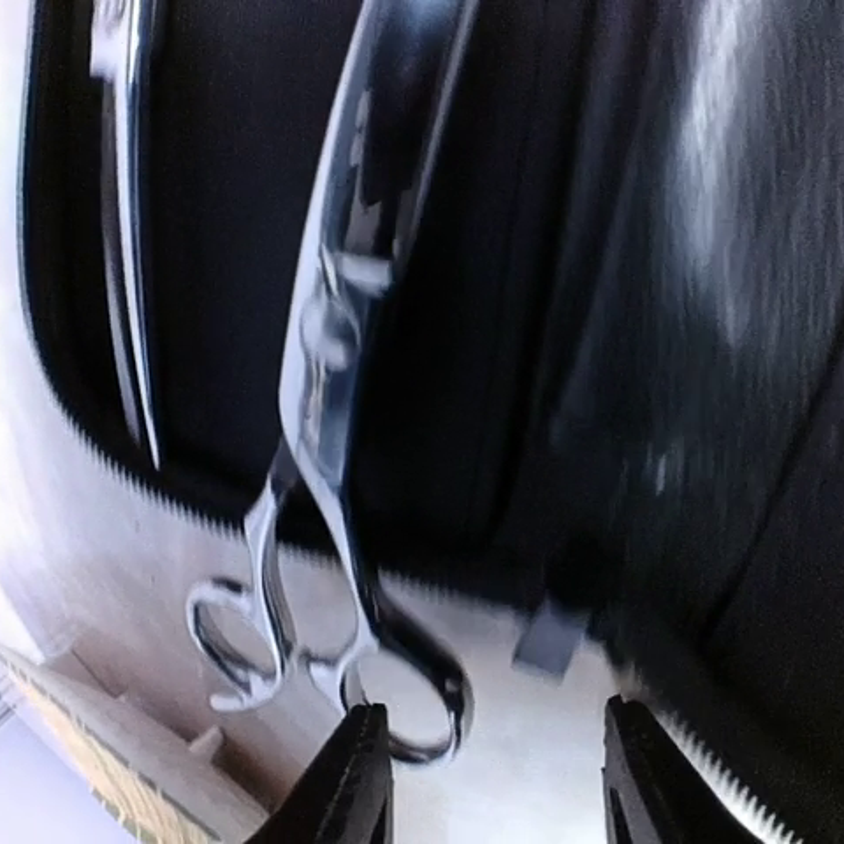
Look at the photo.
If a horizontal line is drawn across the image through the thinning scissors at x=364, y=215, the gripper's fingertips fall below it.
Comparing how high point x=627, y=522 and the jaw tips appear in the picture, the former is higher.
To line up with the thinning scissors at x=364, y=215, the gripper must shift left.
